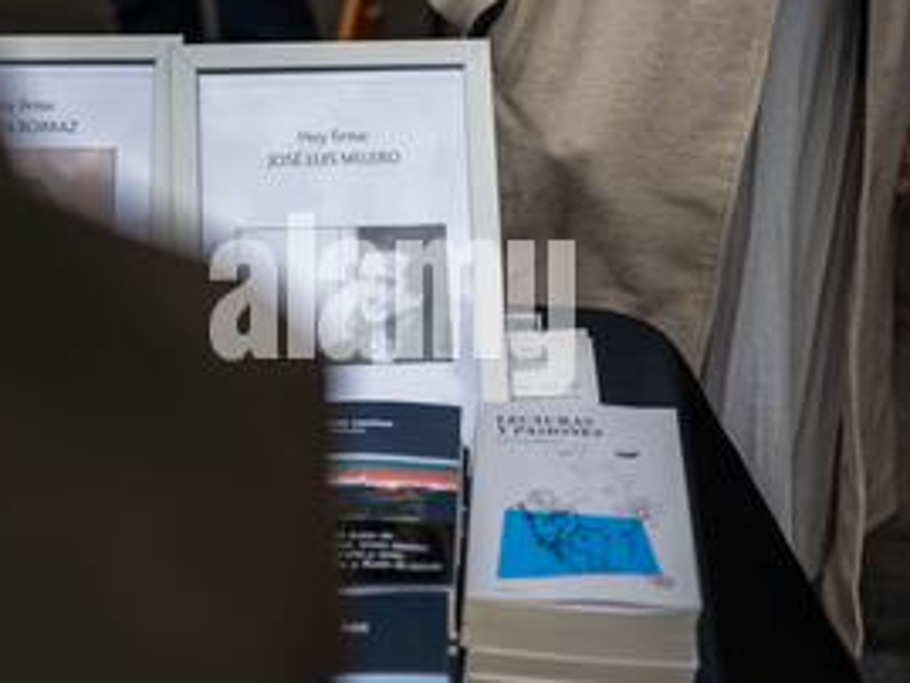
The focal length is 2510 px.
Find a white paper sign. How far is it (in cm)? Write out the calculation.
Pixel: (353, 214)
Edges: (275, 72), (468, 407)
Size in pixels = √((468 − 275)² + (407 − 72)²) = 387 px
Physical size ≈ 27.9 cm
Distance = focal length × physical size ÷ size in pixels = 2510 × 27.9 ÷ 387 = 181.0 cm
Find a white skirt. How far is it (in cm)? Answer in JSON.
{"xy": [800, 234], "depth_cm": 236.7}
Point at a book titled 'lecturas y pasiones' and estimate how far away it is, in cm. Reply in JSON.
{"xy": [580, 562], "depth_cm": 156.7}
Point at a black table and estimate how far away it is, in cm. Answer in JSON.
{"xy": [752, 617], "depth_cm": 166.5}
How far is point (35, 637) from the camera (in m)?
1.213
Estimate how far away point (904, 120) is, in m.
2.334
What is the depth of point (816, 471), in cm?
247.8
